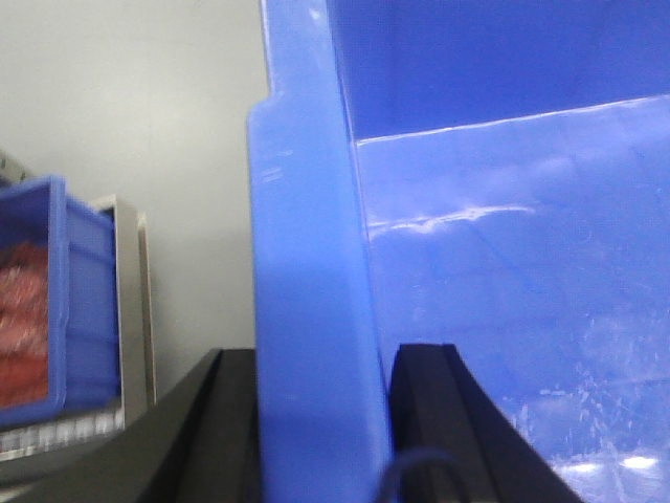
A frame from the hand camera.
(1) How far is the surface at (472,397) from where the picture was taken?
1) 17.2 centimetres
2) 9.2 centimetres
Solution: 2
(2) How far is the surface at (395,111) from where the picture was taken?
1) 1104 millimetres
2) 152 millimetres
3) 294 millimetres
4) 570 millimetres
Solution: 3
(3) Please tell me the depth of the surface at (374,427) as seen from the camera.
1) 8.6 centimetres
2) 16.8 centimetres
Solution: 1
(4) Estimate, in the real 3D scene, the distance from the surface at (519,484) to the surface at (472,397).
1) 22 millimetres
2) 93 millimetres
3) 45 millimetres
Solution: 1
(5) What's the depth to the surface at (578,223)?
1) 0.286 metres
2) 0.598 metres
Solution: 1
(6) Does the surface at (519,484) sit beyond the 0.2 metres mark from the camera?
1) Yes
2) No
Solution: 2
